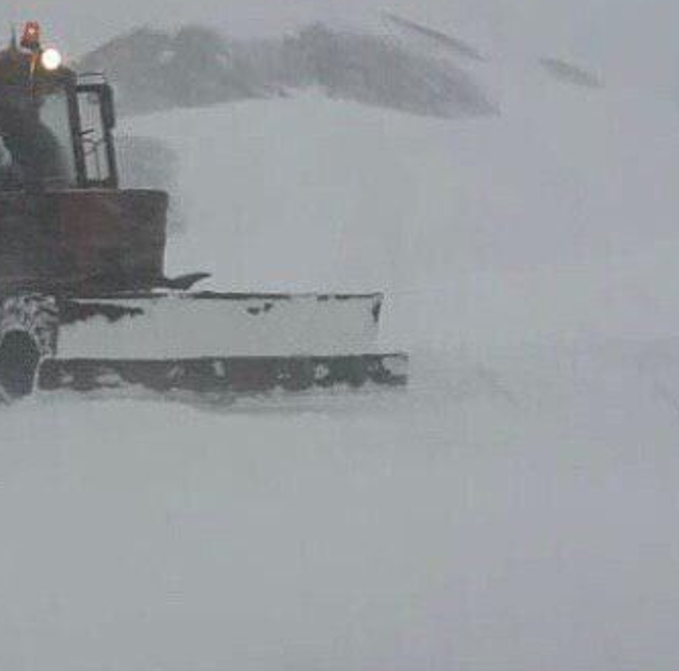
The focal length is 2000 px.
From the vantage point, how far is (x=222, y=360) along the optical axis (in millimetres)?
11085

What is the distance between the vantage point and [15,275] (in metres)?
11.6

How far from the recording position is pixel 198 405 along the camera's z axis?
11.3 metres

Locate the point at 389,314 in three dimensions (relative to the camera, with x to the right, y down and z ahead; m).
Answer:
(0.48, -0.21, 19.65)

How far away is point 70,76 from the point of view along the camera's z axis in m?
12.0

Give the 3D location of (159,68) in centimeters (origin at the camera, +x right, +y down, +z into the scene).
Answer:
(-372, -554, 4130)

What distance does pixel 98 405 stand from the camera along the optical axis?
1058 centimetres

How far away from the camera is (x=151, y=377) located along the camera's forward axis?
10.8 meters

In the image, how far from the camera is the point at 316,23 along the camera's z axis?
43.9 metres

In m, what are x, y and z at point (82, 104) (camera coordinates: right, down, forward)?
(-1.54, -1.39, 11.95)

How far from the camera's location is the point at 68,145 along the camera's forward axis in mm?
11901

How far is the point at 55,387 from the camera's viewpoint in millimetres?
10695
